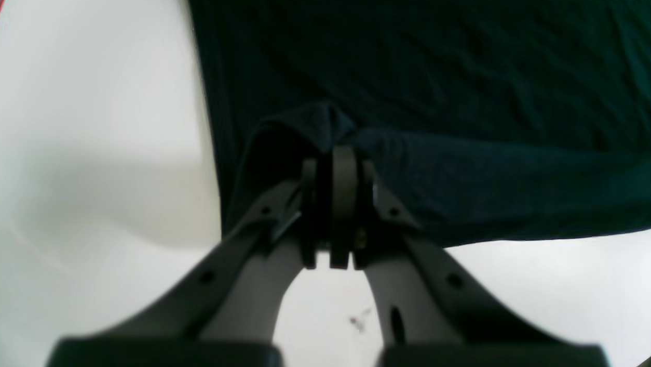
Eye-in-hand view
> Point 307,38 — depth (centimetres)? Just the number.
24.1
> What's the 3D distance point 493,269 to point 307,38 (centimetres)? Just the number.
24.4
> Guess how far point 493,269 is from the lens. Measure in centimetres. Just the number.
22.1
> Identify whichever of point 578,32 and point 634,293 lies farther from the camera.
point 578,32
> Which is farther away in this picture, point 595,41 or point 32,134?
point 595,41
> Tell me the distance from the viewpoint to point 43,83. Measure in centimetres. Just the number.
21.5
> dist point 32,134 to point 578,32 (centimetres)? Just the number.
49.0
